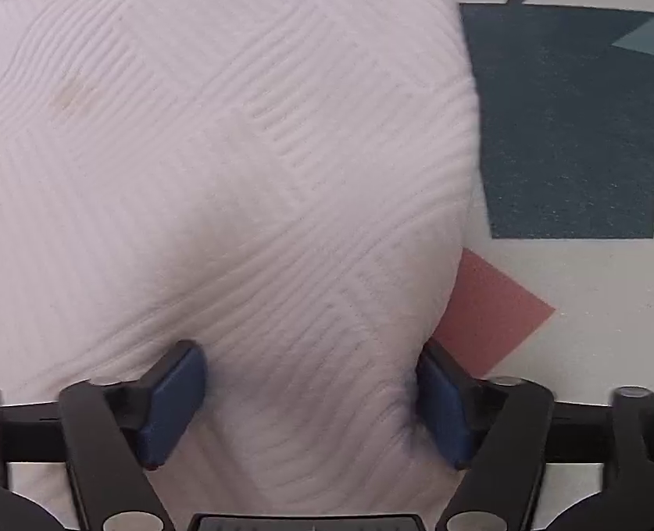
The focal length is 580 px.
<question>Tell me the distance between the camera and the spot at column 423, row 161. I need it in inches. Answer in a sentence.</question>
<answer>It's roughly 5.8 in from the lens.</answer>
<question>Tell me the distance between the camera and the spot at column 634, row 221. I need it in inches. Answer in a sentence.</question>
<answer>It's roughly 7.5 in from the lens.</answer>
<question>Tell me the distance between the camera and the spot at column 275, row 250. I need it in inches. Answer in a sentence.</question>
<answer>It's roughly 5.5 in from the lens.</answer>
<question>Tell me the distance between the camera and the spot at column 591, row 76. I need it in inches. Answer in a sentence.</question>
<answer>It's roughly 9.1 in from the lens.</answer>
<question>Tell me the distance between the camera and the spot at column 148, row 98. I need it in inches. Answer in a sentence.</question>
<answer>It's roughly 6.6 in from the lens.</answer>
<question>Tell me the distance between the camera and the spot at column 541, row 184. I need it in inches. Answer in a sentence.</question>
<answer>It's roughly 8.1 in from the lens.</answer>
<question>How far back from the lens is the spot at column 615, row 302 (inches)? Answer in a sentence.</question>
<answer>I'd say 6.9 in.</answer>
<question>What's the length of the vector from the spot at column 615, row 302 to the spot at column 591, row 76 (inches)? Tell me briefly.</question>
<answer>Close to 4.4 in.</answer>
